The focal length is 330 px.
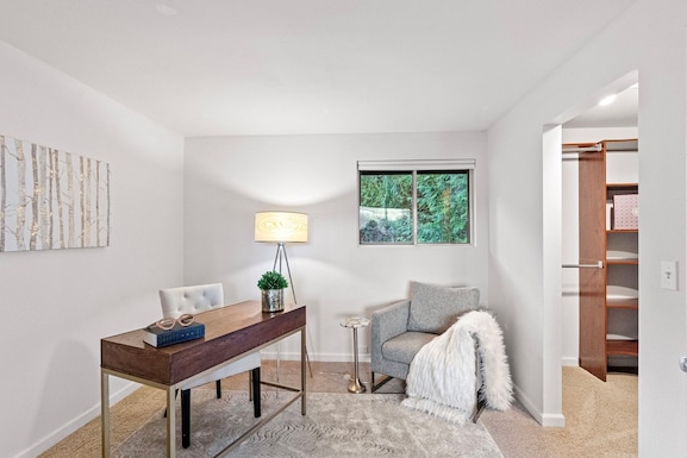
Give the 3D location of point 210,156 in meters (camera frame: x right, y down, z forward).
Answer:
(-1.48, -0.80, 3.71)

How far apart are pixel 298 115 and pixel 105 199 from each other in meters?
1.70

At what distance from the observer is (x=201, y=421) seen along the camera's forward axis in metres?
2.38

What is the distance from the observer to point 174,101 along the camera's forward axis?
271 centimetres

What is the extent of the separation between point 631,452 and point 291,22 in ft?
10.4

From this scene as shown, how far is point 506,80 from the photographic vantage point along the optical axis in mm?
2323

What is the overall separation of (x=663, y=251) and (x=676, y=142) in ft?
1.48

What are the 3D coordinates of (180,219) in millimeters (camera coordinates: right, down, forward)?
(-1785, -102, 3656)

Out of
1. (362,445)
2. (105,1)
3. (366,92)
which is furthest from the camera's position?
(366,92)

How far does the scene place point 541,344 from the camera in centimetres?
236

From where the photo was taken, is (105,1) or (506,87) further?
(506,87)

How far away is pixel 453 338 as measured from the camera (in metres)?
2.52

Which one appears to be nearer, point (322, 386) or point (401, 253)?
point (322, 386)

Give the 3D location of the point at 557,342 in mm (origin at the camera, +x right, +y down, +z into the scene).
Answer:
(1516, 801, 2326)

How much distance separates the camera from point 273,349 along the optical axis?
365 centimetres

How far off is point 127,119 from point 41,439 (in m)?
2.39

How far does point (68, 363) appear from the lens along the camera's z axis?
88.7 inches

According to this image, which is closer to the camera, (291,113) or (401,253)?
(291,113)

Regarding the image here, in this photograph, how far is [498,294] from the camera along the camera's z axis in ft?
10.4

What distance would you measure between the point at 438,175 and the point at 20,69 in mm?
3421

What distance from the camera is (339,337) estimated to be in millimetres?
3563

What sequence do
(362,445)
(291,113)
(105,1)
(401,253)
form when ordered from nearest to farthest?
(105,1) < (362,445) < (291,113) < (401,253)

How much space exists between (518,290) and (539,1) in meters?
2.04
